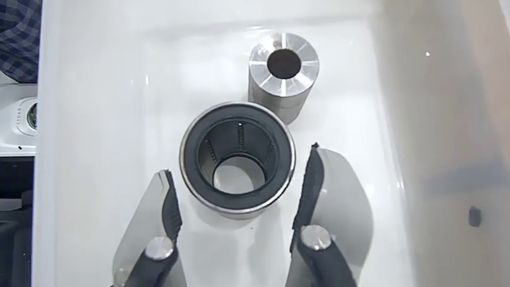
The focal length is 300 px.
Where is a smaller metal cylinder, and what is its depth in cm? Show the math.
Position in the image: (282, 66)
Edges: (249, 57), (310, 89)
Span in pixels = √((310 - 249)² + (89 - 57)²) = 69 px
True span ≈ 3.7 cm
Depth = focal length · true span / span in pixels = 300 · 3.7 / 69 = 16.1 cm
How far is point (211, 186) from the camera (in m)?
0.129
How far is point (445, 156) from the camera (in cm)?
15.9
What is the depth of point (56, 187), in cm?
10.6
